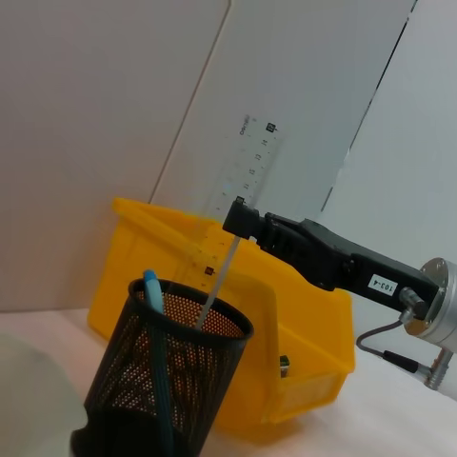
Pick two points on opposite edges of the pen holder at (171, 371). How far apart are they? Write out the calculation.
Real size ≈ 7.7 cm
Edges: (102, 359), (220, 405)
Size in the image = √((220 - 102)² + (405 - 359)²) = 127 px
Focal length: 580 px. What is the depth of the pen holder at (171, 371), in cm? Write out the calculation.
Distance from the camera = focal length · real size / size in the image = 580 · 7.7 / 127 = 35.2 cm
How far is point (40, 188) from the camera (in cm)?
47.0
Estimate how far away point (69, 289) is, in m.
0.546
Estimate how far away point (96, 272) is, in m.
0.567
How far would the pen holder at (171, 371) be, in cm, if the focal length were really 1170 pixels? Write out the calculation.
Distance from the camera = focal length · real size / size in the image = 1170 · 7.7 / 127 = 70.9 cm
